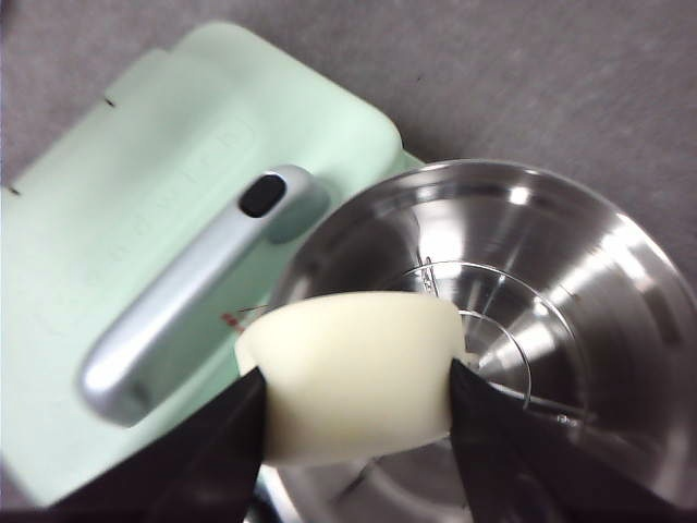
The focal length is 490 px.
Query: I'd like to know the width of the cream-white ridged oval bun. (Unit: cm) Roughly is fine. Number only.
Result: 5
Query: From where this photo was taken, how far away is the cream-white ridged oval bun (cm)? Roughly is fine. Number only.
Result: 11
